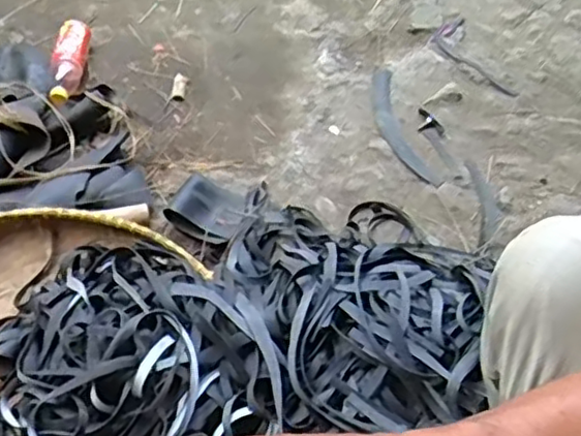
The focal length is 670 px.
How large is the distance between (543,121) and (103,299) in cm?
78.8

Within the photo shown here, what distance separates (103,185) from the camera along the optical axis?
3.363 feet

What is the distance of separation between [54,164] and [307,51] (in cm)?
49.5

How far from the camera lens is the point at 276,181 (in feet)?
3.614

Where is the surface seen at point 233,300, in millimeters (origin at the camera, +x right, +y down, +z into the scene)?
(-74, 107, 861)

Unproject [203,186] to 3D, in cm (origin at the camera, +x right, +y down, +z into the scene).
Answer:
(-13.7, -4.8, 104.6)

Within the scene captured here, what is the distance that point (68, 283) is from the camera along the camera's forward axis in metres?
0.856

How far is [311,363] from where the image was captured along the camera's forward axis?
2.671 feet

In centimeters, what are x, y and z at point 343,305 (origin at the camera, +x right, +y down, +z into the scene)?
(6.8, 11.2, 85.4)

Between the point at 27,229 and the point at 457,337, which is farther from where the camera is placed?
the point at 27,229

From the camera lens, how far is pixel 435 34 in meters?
1.245

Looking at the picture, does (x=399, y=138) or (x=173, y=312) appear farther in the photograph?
(x=399, y=138)

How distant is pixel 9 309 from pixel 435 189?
25.91 inches

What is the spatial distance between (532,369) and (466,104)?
807 millimetres

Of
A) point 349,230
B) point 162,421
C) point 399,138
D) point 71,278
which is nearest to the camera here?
point 162,421

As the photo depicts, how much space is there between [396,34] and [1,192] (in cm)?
74.3

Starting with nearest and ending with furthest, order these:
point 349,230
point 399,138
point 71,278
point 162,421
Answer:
1. point 162,421
2. point 71,278
3. point 349,230
4. point 399,138

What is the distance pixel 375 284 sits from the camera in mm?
870

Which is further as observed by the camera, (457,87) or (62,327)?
(457,87)

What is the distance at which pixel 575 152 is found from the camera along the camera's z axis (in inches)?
44.60

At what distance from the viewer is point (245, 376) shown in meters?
0.812

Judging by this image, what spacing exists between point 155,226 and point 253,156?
209 mm

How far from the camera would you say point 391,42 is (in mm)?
1248
